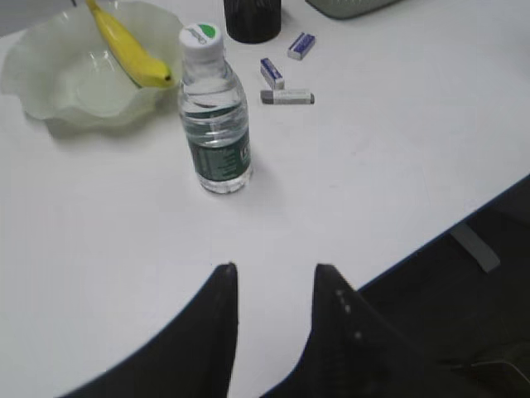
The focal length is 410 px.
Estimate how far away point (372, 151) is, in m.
0.442
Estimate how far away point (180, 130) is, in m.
0.466
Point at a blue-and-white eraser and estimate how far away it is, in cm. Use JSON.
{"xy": [273, 76], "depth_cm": 49.0}
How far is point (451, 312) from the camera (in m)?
1.049
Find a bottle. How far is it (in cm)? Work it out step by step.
Pixel: (212, 99)
Opposite edges: (181, 113), (246, 102)
Apparent span = √((246 − 181)² + (113 − 102)²) = 66 px
Actual span ≈ 5.4 cm
Distance from the camera = focal length × actual span ÷ apparent span = 410 × 5.4 ÷ 66 = 33.5 cm
